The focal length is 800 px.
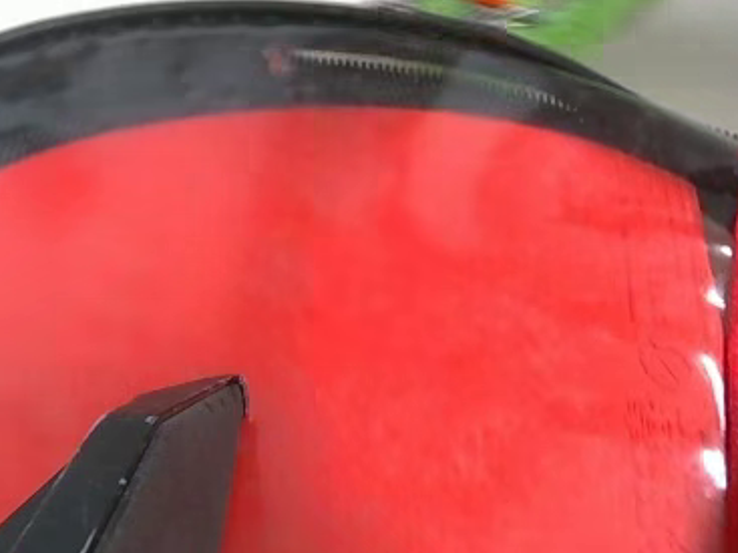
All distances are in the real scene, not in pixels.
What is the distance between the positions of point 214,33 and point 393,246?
2.02 inches

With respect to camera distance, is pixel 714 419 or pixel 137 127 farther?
pixel 137 127

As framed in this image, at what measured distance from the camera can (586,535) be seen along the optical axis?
9.7cm

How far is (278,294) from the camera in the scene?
12.2 centimetres

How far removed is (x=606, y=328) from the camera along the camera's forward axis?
0.112 metres

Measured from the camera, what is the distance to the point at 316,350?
11.6cm

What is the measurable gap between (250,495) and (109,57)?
81 millimetres

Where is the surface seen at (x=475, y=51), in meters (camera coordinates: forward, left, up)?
(0.140, -0.019, 0.039)

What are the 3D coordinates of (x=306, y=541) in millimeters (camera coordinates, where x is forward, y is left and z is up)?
(100, 8, -34)

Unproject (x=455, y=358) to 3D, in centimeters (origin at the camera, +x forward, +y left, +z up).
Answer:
(11.3, -1.2, -1.2)

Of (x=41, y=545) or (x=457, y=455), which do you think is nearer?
(x=41, y=545)

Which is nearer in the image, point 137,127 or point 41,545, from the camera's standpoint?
point 41,545

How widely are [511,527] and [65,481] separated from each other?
0.181 feet

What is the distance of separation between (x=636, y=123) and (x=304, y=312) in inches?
2.45

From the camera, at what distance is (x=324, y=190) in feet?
0.430

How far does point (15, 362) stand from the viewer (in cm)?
11.9

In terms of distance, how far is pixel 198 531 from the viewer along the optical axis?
0.296 feet

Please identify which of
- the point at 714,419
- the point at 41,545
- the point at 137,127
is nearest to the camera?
the point at 41,545

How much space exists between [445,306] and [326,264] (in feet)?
0.065

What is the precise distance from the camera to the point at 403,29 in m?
0.142

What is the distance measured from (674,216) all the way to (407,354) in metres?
0.047

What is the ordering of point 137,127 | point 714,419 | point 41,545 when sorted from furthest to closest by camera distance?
point 137,127 → point 714,419 → point 41,545

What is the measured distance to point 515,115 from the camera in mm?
133
